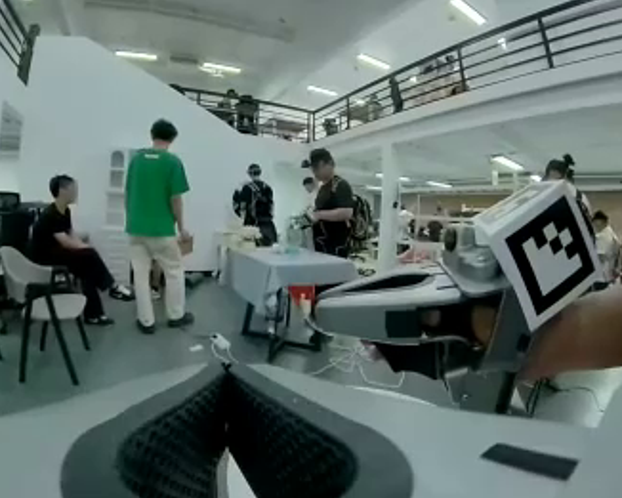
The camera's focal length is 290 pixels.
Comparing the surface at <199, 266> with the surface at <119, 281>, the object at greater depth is the surface at <199, 266>.
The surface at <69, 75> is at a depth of two hundred ninety-one centimetres.
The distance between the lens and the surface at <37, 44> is two hundred fifty-one centimetres.
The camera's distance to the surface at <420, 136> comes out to four hundred ninety-two centimetres.
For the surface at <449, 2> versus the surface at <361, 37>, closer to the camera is the surface at <449, 2>.
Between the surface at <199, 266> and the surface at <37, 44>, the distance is four hundred sixty-six centimetres.
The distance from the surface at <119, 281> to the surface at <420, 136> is five hundred forty-two centimetres.
